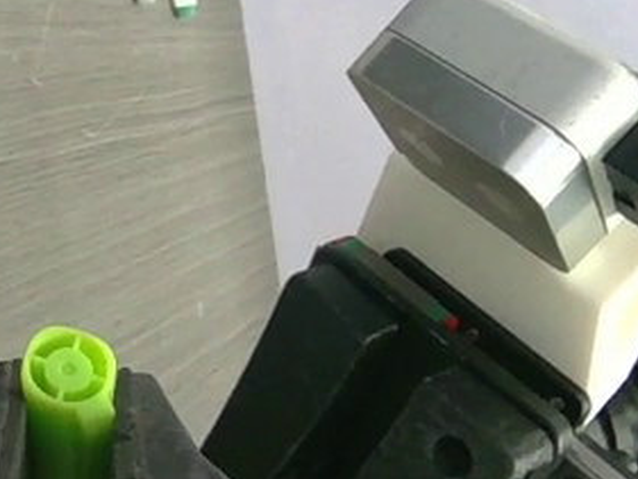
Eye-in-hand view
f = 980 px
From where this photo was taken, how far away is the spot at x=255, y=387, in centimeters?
20.1
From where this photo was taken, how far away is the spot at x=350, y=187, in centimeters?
71.5
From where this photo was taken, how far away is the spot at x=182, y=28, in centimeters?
59.7
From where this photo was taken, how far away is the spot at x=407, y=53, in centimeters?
16.9
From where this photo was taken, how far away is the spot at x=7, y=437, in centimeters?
10.2
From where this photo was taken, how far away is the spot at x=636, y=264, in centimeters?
17.9
